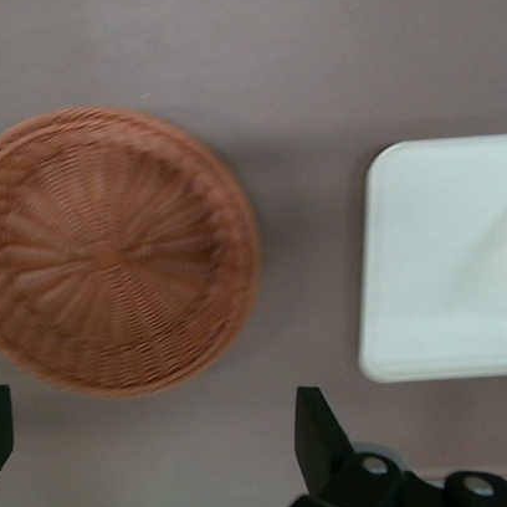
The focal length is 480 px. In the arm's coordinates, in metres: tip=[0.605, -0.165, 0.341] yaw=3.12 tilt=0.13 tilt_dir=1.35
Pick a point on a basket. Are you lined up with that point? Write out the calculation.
Basket: pixel (106, 241)
Going straight down, the gripper lands at: (186, 197)
Error right in the image ≈ -0.083 m
Error up in the image ≈ -0.046 m
Image right, in the arm's axes = (cos(yaw), sin(yaw)) = (cos(3.12), sin(3.12)) = (-1.000, 0.022)
Image up, in the arm's axes = (-sin(yaw), cos(yaw)) = (-0.022, -1.000)
Move = error right × image right + error up × image up = -0.083 × (-1.000, 0.022) + (-0.046) × (-0.022, -1.000) = (0.084, 0.044) m
Goal = tip + move = (0.605, -0.165) + (0.084, 0.044) = (0.689, -0.121) m
Distance to move = √(0.084² + 0.044²) = 0.095 m
Lined up (within 0.02 m)? 0.095 ≥ 0.02, so no
